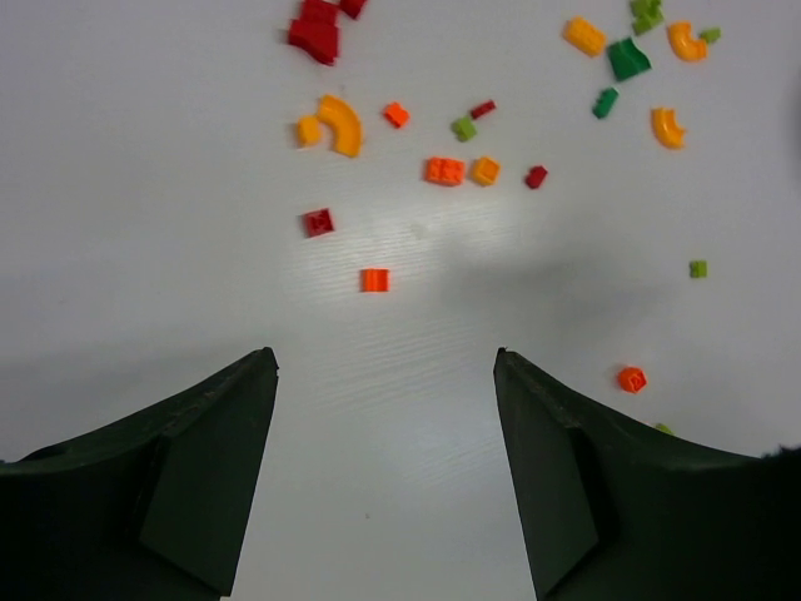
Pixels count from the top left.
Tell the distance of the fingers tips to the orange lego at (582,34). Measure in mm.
360 mm
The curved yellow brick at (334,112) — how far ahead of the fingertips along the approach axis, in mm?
222 mm
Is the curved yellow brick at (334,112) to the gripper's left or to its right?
left
